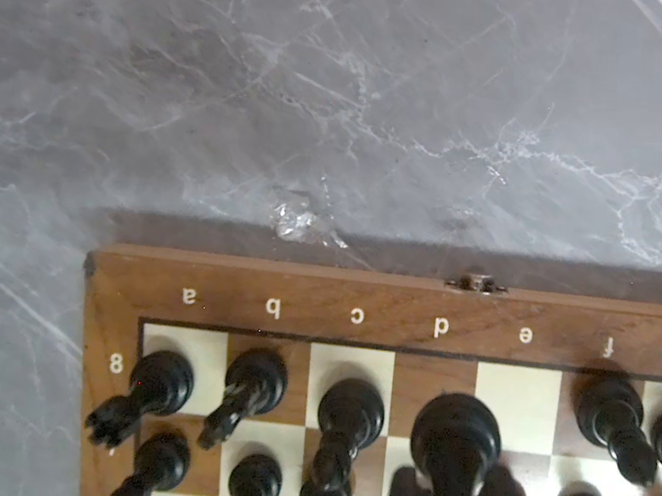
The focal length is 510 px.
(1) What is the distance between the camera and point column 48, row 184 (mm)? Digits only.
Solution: 192
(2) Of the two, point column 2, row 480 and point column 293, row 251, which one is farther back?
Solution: point column 2, row 480
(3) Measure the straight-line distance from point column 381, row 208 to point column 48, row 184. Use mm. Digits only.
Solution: 108
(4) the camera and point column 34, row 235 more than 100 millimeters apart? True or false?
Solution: true
